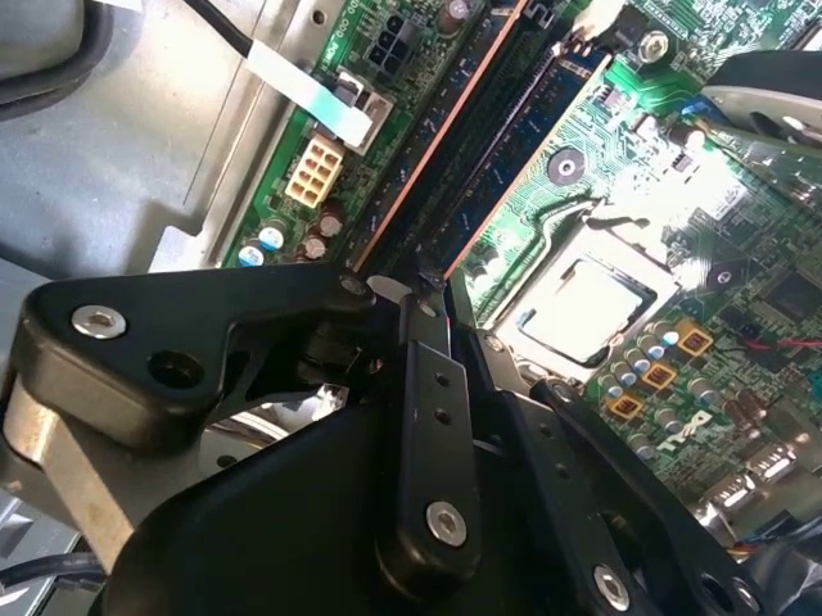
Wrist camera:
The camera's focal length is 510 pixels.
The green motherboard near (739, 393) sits 210 millimeters from the camera.
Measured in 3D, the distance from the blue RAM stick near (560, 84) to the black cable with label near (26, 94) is 155 millimeters.
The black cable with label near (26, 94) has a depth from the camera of 151 millimeters.
